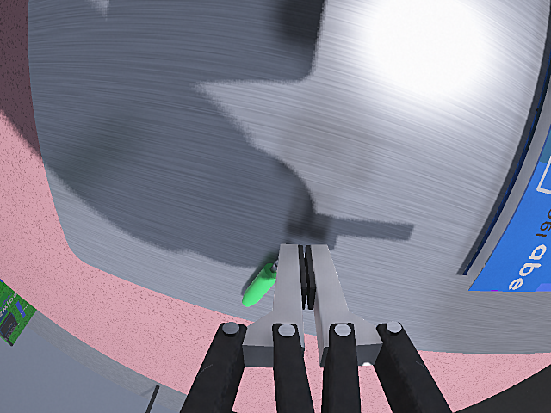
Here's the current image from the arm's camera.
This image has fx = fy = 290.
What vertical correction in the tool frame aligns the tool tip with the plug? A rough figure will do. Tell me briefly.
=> Approximately 21 millimeters down.
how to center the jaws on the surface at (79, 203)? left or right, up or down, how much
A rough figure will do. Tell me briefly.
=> 125 millimeters to the left and 13 millimeters up.
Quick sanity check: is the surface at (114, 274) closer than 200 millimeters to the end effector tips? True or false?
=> true
